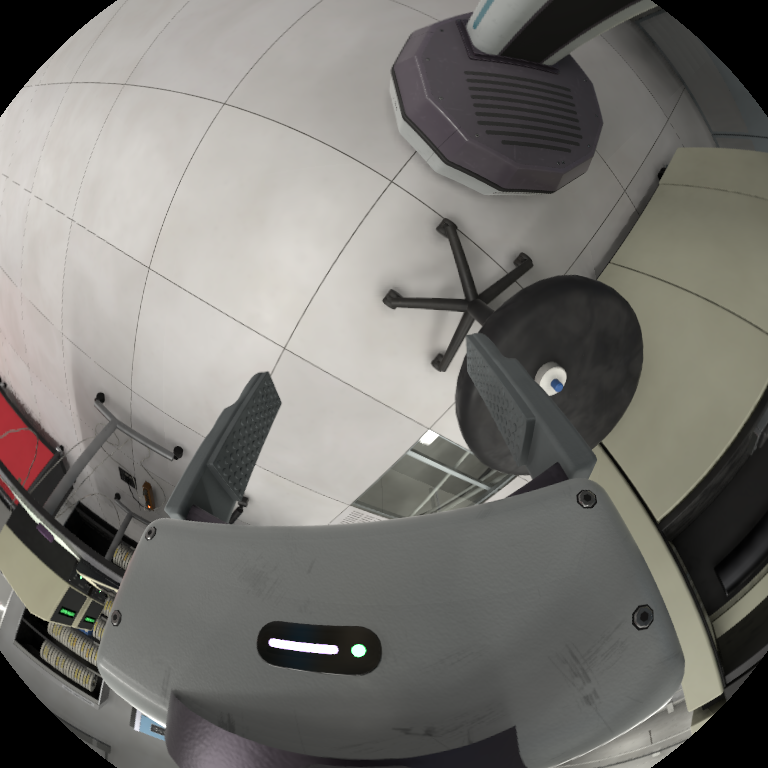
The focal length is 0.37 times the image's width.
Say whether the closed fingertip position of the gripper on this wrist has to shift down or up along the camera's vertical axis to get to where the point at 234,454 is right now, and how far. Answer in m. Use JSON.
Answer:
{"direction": "down", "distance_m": 0.035}

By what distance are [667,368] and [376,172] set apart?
854 mm

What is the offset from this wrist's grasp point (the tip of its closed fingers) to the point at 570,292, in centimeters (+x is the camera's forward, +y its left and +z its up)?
(11.3, -21.9, 9.7)

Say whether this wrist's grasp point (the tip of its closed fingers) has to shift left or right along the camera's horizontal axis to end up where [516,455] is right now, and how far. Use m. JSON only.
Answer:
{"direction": "right", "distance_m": 0.055}

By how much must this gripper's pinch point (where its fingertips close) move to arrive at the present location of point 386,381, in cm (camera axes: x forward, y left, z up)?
(81.1, -1.7, 0.2)

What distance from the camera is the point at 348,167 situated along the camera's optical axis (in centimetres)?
60.6

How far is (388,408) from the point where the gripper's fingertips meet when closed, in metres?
0.875

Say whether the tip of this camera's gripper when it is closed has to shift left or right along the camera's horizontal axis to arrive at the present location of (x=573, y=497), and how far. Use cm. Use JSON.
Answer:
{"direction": "right", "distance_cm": 4.3}

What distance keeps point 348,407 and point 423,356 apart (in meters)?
0.325

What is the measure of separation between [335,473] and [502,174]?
1.217m

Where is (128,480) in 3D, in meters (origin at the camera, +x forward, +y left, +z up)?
(1.326, 1.806, -0.682)

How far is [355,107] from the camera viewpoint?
505 mm

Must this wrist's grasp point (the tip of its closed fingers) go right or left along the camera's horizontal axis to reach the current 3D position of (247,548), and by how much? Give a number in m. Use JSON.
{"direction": "left", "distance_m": 0.017}

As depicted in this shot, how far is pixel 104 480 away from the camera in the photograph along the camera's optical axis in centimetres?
134.3

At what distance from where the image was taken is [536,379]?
0.306 m

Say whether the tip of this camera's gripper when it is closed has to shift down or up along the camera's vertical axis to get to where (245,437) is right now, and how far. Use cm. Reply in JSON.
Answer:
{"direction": "down", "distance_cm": 3.0}

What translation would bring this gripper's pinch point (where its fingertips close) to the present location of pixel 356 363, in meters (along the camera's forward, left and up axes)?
(0.772, 0.081, 0.060)

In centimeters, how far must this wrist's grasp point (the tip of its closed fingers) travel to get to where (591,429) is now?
41.3

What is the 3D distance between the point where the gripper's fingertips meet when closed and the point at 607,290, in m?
0.323

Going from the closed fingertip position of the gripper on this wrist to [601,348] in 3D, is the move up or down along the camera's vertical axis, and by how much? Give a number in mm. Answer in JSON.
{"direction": "up", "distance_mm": 40}
